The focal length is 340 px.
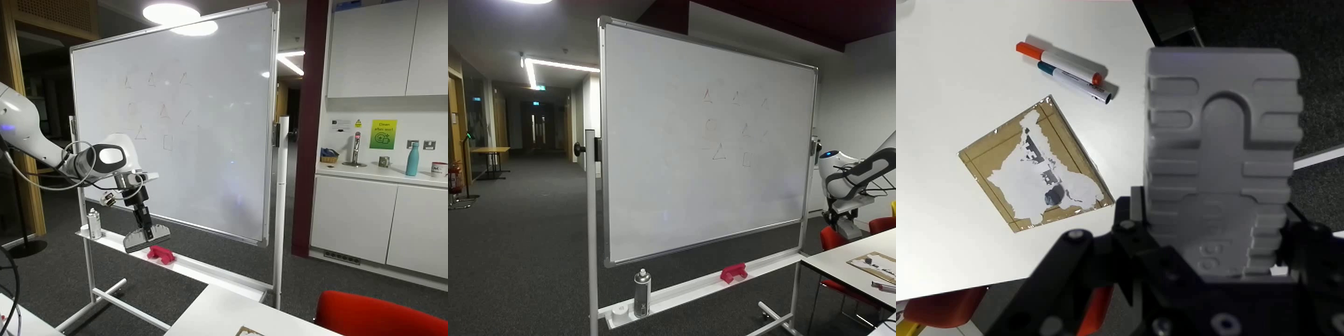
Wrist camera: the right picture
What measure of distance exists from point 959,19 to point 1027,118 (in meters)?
0.171

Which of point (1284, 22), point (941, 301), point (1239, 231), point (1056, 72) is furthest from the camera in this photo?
point (941, 301)

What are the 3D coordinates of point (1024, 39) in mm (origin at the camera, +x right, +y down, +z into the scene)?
(-135, -182, 492)

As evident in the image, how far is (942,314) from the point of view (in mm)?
1703

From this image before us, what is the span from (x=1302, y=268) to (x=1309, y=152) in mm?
1072

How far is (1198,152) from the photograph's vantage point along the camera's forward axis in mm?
122

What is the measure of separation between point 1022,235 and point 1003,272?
0.530ft

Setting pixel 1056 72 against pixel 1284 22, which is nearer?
pixel 1056 72

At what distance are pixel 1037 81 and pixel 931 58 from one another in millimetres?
209

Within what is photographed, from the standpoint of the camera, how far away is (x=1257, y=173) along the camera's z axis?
0.399 feet

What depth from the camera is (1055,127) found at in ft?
1.775

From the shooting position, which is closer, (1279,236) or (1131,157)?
(1279,236)

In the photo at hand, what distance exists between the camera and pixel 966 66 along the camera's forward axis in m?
0.562

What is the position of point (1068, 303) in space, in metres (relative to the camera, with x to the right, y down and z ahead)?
(-0.014, 0.037, 0.094)

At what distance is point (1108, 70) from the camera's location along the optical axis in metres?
0.456

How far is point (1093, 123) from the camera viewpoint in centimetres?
50.7

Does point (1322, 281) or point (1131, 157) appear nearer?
point (1322, 281)

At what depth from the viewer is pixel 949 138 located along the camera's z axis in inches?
26.24

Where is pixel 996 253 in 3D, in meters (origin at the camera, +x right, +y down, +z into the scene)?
(-0.277, 0.193, 0.788)

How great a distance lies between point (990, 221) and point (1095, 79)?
434mm

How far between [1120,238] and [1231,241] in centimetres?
4.8

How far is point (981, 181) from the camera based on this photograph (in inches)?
27.03

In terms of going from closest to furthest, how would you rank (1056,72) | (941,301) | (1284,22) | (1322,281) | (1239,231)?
1. (1322,281)
2. (1239,231)
3. (1056,72)
4. (1284,22)
5. (941,301)
